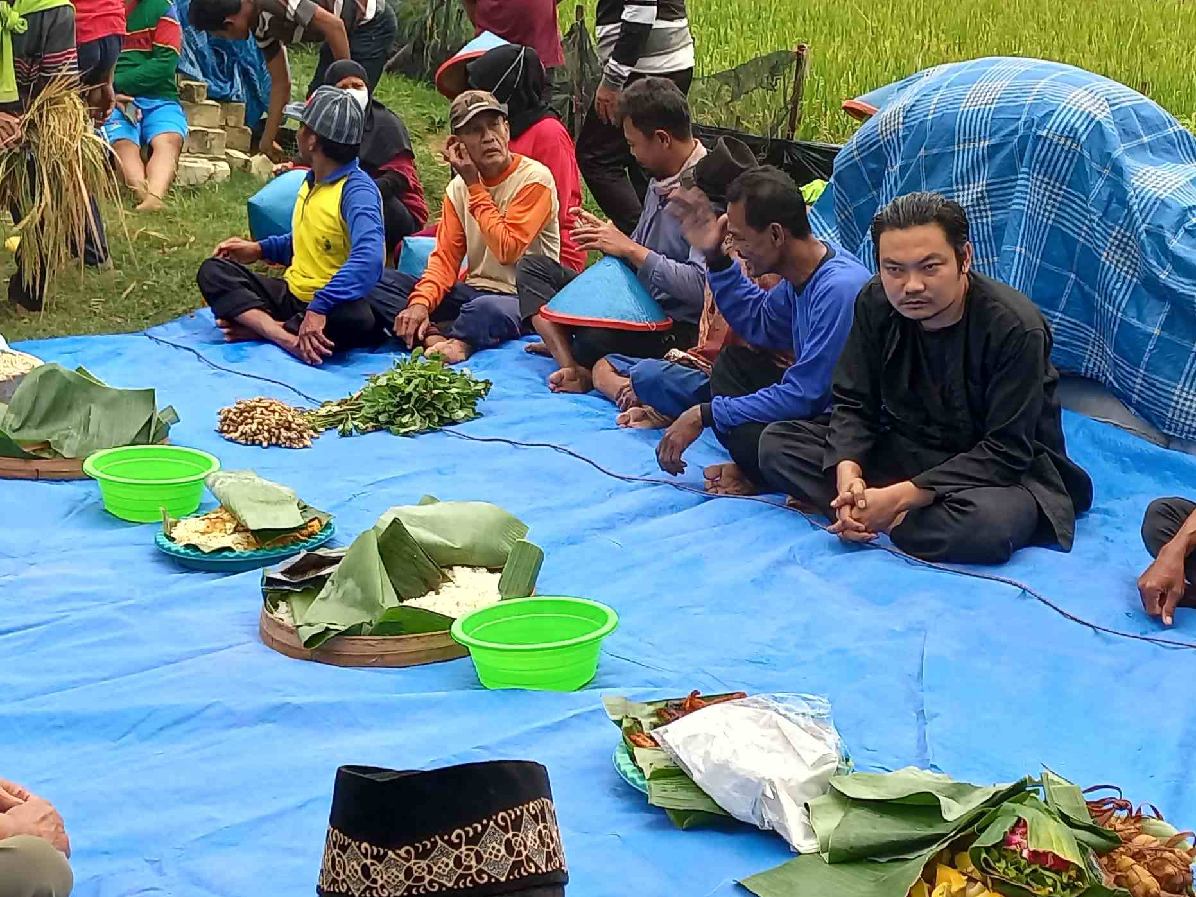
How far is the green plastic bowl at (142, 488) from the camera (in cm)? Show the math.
Edge pixels: (83, 468), (218, 461)
Real span ≈ 38.0 cm
Span in pixels = √((218 − 83)² + (468 − 461)²) = 135 px
Focal length ≈ 1770 px
Distance = focal length × real span / span in pixels = 1770 × 38.0 / 135 = 498.2 cm
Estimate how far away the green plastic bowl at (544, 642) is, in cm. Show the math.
Edge pixels: (453, 626), (612, 631)
Real span ≈ 35.9 cm
Span in pixels = √((612 − 453)² + (631 − 626)²) = 159 px
Distance = focal length × real span / span in pixels = 1770 × 35.9 / 159 = 399.6 cm
